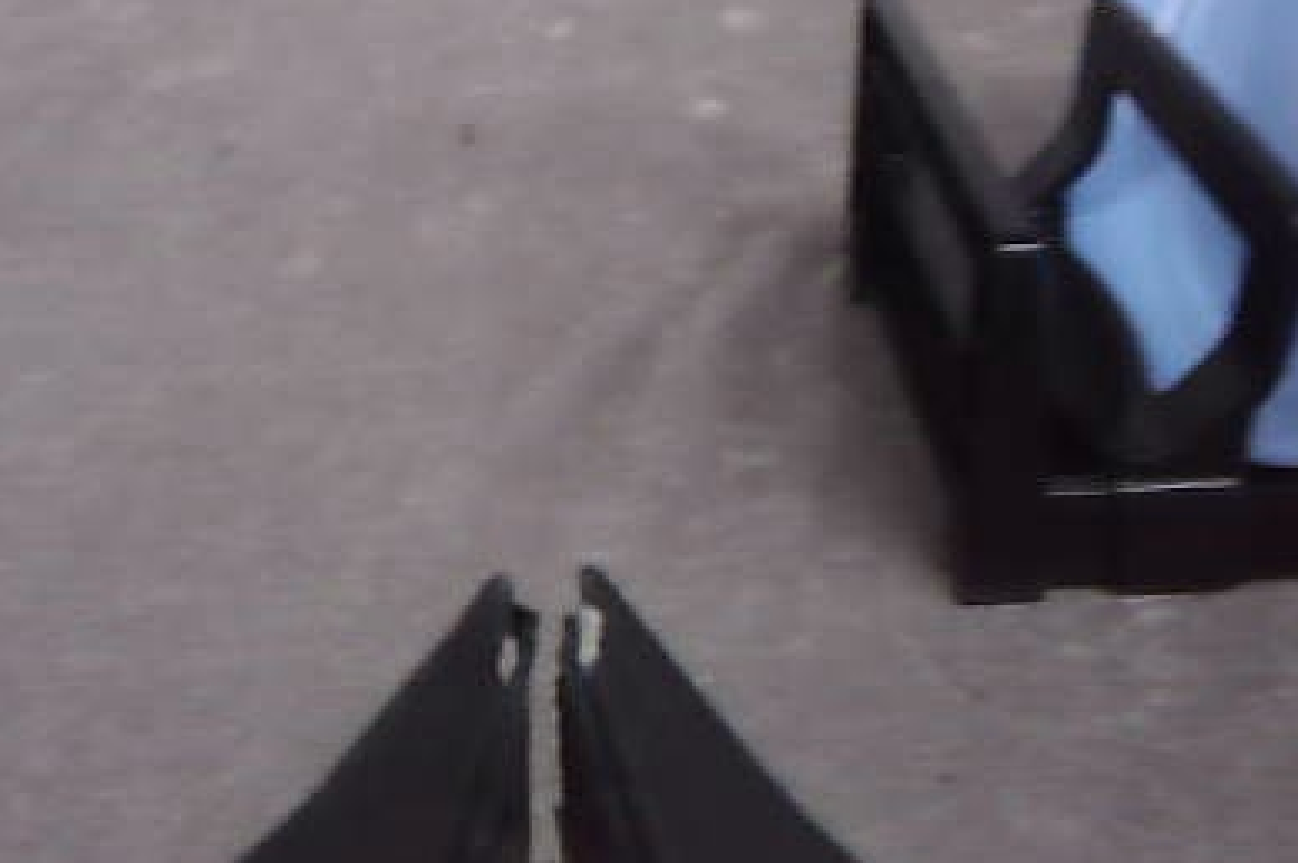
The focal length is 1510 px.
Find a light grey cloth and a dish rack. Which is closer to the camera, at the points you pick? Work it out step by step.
Light grey cloth: at (275, 259), depth: about 42.1 cm
Dish rack: at (1092, 476), depth: about 29.0 cm
Comparison: 29.0 < 42.1
Answer: dish rack
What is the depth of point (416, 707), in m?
0.10
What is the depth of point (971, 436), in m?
0.28
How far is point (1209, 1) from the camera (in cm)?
37.2
